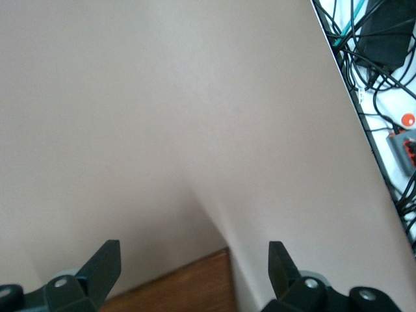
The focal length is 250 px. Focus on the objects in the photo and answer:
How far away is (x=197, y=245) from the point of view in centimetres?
53.5

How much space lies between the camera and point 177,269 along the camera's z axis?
0.538 m

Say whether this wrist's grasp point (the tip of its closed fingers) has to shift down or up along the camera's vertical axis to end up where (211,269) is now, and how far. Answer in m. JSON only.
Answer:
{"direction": "down", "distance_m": 0.148}

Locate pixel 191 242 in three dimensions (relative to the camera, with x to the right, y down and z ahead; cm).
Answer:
(-3.8, 17.7, 53.5)

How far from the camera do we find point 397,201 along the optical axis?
52.7cm

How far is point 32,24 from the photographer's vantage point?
51.3 centimetres

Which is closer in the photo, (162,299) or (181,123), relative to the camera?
(162,299)

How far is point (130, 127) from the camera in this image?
1.716 feet

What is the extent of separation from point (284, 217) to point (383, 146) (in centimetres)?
25.1

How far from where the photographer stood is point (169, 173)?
20.76 inches

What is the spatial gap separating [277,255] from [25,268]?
62.9 cm

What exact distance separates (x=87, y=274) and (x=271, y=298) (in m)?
0.526

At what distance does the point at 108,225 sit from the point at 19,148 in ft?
0.817

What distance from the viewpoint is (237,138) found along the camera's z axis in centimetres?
52.2

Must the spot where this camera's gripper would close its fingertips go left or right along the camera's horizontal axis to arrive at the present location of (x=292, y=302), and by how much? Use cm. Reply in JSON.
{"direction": "right", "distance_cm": 4.0}

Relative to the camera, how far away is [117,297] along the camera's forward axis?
53.9 cm

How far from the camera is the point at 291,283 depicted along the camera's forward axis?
11.3 cm

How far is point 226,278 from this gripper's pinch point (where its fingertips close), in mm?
294

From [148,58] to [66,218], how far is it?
382 mm

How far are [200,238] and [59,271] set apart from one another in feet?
1.038

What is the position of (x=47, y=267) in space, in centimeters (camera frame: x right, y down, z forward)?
(-35.2, 23.5, 54.2)

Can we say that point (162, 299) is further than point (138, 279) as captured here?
No

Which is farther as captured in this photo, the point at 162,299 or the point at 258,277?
the point at 258,277

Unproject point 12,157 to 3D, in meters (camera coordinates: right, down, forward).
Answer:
(-0.418, -0.004, 0.529)

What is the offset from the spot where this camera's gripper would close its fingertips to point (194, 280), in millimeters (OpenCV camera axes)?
(-19, 164, 301)
